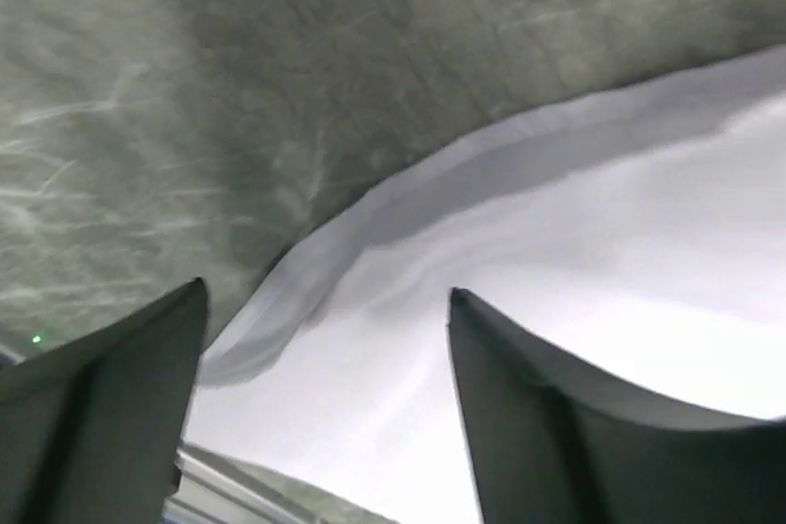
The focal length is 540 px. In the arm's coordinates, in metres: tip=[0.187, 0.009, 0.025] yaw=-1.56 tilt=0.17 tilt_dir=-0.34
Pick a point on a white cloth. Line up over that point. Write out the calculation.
White cloth: at (615, 218)
Where the gripper would land: (325, 238)
Gap right in the image: about 0.089 m
Gap up in the image: about 0.008 m
Image right, in the arm's axes = (cos(yaw), sin(yaw)) = (cos(-1.56), sin(-1.56)) = (0.011, -1.000)
Image up, in the arm's axes = (-sin(yaw), cos(yaw)) = (1.000, 0.011)
Move = gap right * image right + gap up * image up = 0.089 * (0.011, -1.000) + 0.008 * (1.000, 0.011) = (0.009, -0.089) m
Goal = tip + move = (0.187, 0.009) + (0.009, -0.089) = (0.196, -0.080) m
Distance to move = sqrt(0.009^2 + (-0.089)^2) = 0.089 m
Already lined up (within 0.02 m)? 0.089 >= 0.02, so no
